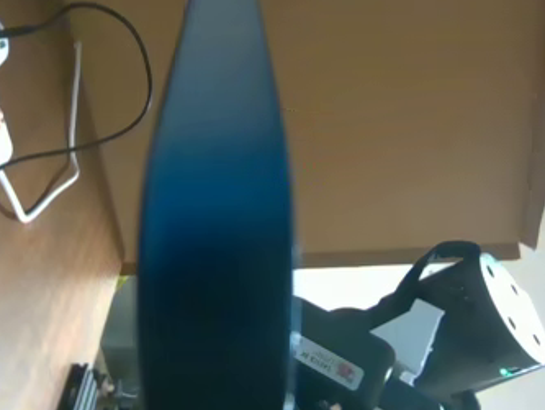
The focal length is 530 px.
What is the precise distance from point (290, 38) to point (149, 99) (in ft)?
0.85

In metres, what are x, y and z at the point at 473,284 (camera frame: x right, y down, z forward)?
(0.092, 0.036, 0.254)

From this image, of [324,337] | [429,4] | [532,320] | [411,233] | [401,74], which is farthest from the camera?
[411,233]

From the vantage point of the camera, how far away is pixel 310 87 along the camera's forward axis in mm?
891

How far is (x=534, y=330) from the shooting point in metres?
0.26

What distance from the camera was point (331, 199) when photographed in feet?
3.28

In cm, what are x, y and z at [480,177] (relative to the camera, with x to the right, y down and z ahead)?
(36.9, -4.9, 98.2)

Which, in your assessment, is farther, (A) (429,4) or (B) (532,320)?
(A) (429,4)

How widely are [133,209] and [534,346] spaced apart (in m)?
0.86

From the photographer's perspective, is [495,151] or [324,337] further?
[495,151]

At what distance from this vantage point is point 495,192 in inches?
39.29

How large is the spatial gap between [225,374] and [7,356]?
58.0 centimetres

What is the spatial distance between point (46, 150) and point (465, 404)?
0.61 metres

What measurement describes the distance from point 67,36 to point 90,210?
0.933ft

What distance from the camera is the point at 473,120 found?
926mm

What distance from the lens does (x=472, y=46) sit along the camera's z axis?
0.86 m

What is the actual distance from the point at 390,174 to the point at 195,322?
943mm

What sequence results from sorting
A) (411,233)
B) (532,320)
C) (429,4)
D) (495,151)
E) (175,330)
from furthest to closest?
(411,233) → (495,151) → (429,4) → (532,320) → (175,330)

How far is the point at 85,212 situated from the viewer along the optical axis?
0.83 meters

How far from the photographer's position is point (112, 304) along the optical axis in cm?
93.3

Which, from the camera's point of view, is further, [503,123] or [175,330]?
[503,123]

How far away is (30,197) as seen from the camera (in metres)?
0.64

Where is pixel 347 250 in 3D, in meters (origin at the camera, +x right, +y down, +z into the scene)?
(0.144, 0.087, 1.060)
